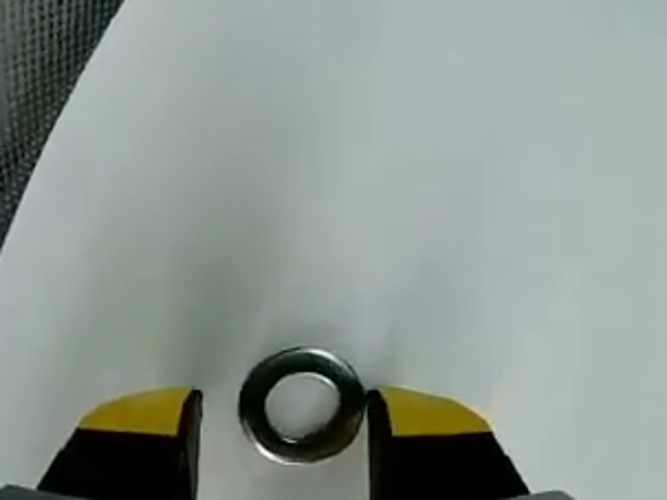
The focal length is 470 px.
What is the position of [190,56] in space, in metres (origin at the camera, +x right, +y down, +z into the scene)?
(-0.045, -0.062, 0.134)

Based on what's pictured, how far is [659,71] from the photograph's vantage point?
0.536 feet

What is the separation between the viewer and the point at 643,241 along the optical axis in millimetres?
154

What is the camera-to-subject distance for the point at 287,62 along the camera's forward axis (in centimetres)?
13.9

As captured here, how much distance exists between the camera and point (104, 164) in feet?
0.422

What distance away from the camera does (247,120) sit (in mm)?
136

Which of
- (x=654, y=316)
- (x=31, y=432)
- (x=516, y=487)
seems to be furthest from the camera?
(x=654, y=316)

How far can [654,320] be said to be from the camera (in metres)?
0.153

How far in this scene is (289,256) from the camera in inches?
5.31

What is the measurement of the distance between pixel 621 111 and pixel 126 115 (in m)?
0.186

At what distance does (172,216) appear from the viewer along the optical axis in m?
0.131

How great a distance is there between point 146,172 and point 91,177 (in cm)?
1.8

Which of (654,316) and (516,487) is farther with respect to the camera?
(654,316)

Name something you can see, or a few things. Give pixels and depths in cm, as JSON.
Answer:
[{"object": "washer", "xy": [304, 406], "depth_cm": 13.3}, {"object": "white bench", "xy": [476, 104], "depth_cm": 14.7}]

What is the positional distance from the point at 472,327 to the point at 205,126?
103 millimetres

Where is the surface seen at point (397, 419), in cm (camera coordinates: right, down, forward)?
(1.4, 3.7, 9.6)

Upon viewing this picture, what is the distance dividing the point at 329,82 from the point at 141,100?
60 millimetres

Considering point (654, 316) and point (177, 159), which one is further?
point (654, 316)
